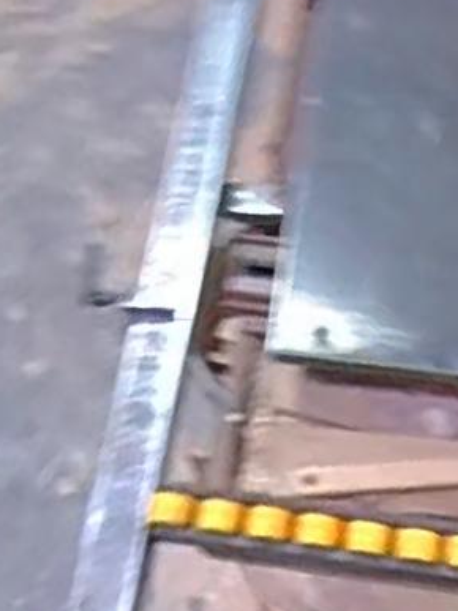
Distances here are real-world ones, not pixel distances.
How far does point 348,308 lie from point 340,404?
0.084 meters

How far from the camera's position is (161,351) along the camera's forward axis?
31.29 inches

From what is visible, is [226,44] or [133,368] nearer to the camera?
[133,368]

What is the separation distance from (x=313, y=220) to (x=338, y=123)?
0.093m

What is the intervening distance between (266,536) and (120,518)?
0.340 ft

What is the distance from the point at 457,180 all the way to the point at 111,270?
0.824 metres

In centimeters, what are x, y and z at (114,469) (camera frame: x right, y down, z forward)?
(-8.1, 11.7, 75.7)

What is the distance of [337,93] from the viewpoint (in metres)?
0.854

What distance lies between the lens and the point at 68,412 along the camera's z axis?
1.486m

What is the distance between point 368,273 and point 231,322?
12.0cm

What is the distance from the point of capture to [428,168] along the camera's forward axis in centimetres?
81.7

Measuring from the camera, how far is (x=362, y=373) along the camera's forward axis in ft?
2.583

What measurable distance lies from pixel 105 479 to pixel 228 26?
16.41 inches

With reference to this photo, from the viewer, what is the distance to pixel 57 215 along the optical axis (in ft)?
5.285

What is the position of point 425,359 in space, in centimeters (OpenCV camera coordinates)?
(14.6, 4.0, 75.7)

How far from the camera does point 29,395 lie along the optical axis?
1.506 m

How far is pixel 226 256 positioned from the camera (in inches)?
33.14

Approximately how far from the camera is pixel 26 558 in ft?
4.602

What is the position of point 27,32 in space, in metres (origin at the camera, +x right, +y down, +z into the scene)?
(-0.347, -0.473, 1.787)
